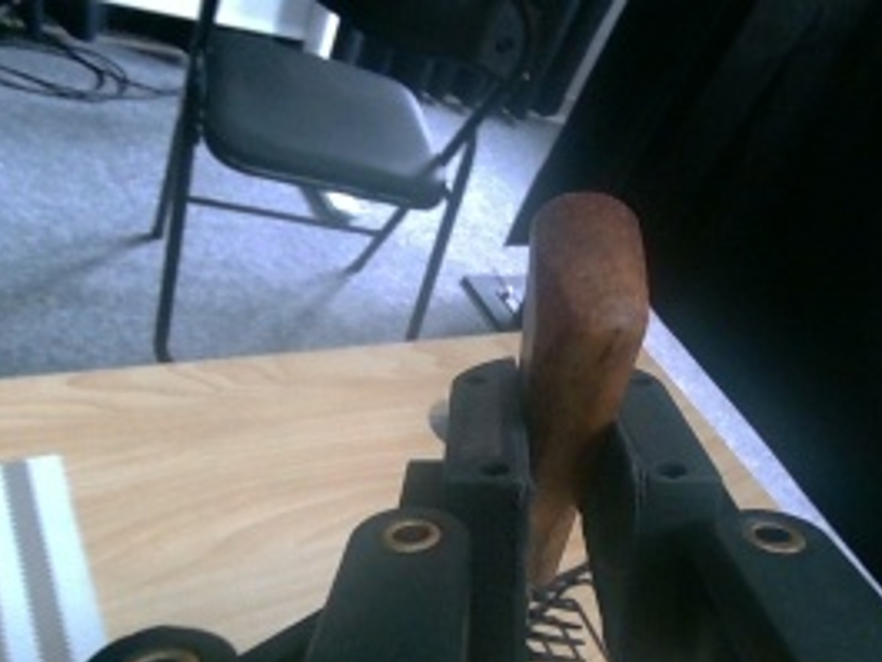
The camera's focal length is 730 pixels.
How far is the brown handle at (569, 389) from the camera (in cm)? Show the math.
Actual size ≈ 1.2 cm
Opposite edges: (524, 389), (624, 389)
Apparent size = 624 - 524 = 100 px
Depth = focal length × actual size / apparent size = 730 × 1.2 / 100 = 8.8 cm
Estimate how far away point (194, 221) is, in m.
1.497
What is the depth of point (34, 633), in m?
0.313
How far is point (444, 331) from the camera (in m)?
1.591
